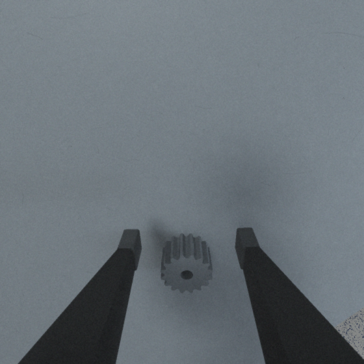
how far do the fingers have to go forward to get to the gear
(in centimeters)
1.4 centimeters
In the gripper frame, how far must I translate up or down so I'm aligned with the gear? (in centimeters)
2.8 centimeters down
